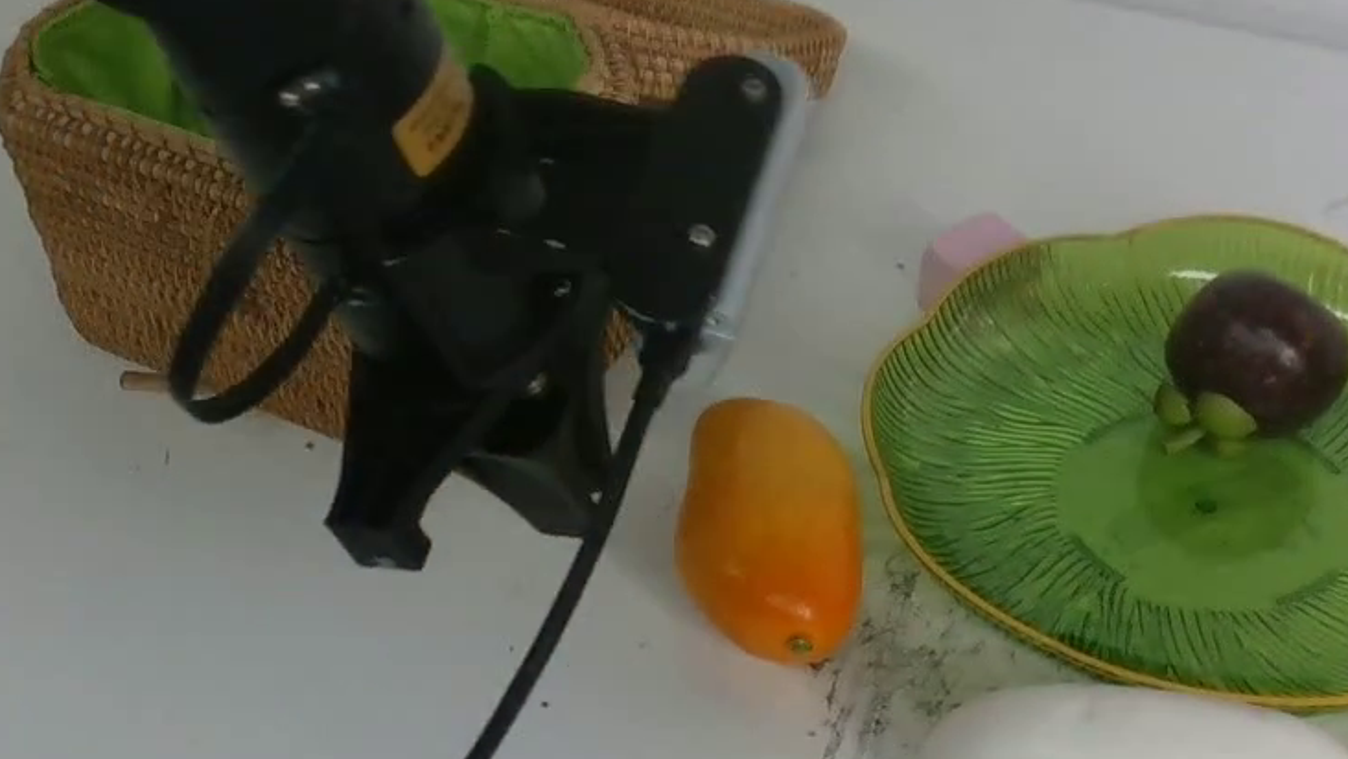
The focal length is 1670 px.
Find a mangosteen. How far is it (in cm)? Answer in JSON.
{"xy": [1262, 354], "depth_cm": 59.8}
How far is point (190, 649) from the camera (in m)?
0.635
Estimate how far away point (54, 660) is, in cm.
64.1
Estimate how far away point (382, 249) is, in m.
0.380
